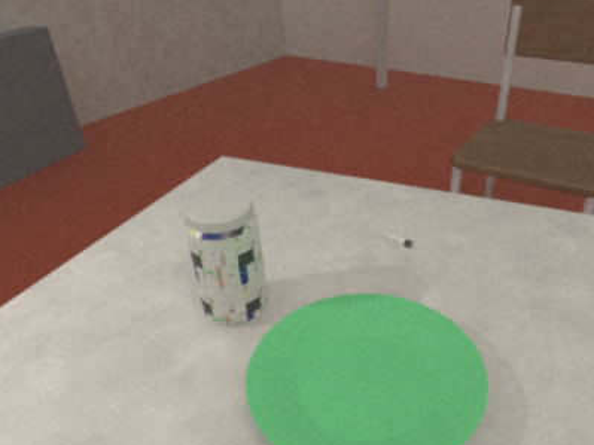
depth of the plate at (366,386): 48.3 cm
the jar at (227,256) distance from lens: 52.9 cm
the point at (273,259) depth (from camera): 69.0 cm
